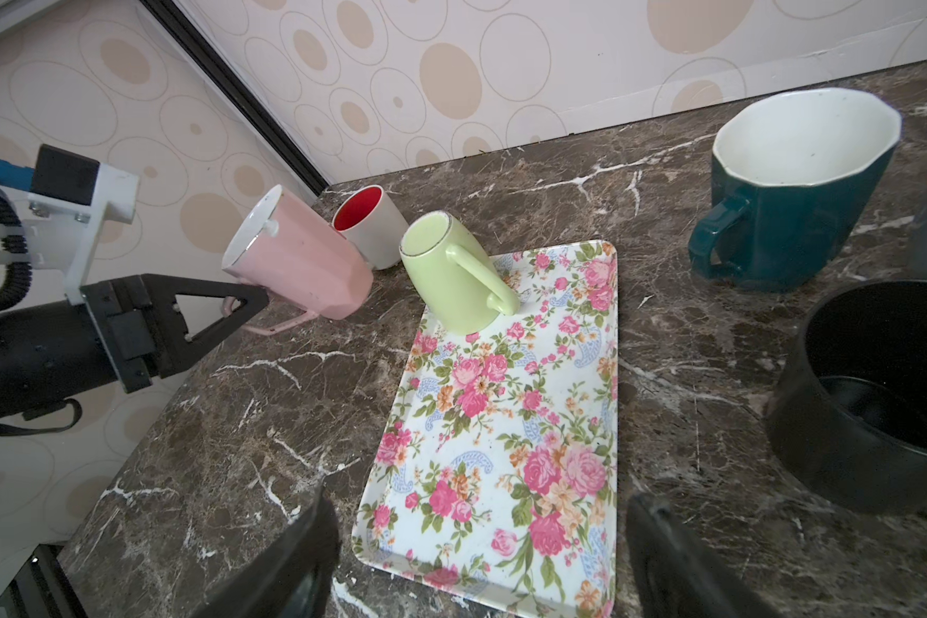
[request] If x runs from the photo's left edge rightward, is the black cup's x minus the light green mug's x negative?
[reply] No
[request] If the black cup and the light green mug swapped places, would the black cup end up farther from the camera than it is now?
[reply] Yes
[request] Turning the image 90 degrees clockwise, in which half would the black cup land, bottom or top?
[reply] Bottom
